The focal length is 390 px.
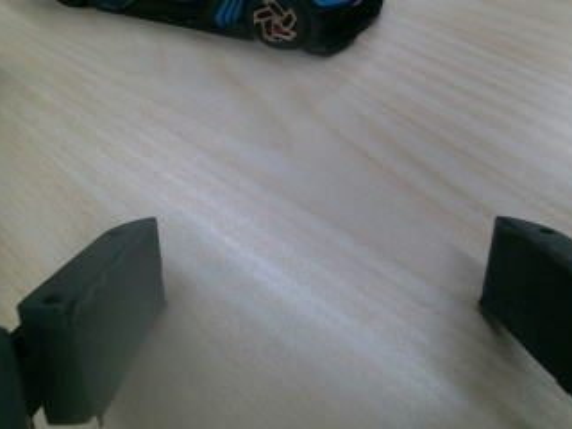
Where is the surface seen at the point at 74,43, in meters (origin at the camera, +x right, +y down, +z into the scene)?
(-0.083, -0.067, 0.152)

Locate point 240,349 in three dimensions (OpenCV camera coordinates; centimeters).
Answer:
(-1.1, 3.4, 9.8)

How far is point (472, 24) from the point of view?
0.501 ft

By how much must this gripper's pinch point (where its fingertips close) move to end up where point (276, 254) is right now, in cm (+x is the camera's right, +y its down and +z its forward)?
(-1.2, 0.5, -0.3)

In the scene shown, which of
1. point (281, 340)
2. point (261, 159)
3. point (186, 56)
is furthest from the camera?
point (186, 56)

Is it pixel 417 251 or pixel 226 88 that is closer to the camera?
pixel 417 251

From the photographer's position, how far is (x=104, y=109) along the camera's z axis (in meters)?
0.135

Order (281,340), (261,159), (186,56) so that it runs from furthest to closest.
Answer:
(186,56), (261,159), (281,340)

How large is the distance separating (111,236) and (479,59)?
140mm

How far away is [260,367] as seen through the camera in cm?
9.5

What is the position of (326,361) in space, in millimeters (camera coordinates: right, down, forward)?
(10, 36, 96)

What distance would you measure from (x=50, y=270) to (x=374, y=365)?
0.090 m

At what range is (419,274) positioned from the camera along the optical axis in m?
0.106

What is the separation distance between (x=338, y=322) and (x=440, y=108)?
3.25 inches

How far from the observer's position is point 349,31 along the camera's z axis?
144 millimetres

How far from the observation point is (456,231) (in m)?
0.111

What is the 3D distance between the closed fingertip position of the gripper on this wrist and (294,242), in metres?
0.008

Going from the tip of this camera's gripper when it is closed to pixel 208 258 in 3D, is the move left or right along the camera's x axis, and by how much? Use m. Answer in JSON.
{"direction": "left", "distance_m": 0.031}

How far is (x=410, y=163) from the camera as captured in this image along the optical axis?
0.402ft

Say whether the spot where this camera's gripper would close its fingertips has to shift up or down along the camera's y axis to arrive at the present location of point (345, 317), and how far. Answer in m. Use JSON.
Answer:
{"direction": "down", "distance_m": 0.020}

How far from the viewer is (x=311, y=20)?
5.21 inches

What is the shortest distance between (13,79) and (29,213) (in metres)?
0.061

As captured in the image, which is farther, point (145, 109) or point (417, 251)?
point (145, 109)

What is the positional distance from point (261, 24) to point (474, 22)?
0.085m

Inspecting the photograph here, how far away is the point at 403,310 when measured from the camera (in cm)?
10.1

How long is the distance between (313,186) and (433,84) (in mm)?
61

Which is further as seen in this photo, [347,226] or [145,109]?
[145,109]
